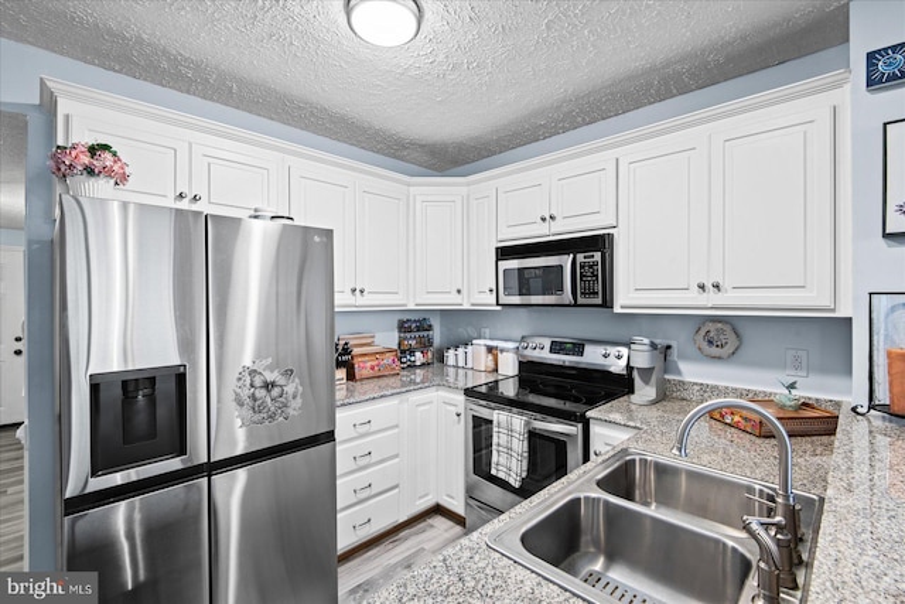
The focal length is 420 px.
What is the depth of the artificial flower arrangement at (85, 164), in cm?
147.5
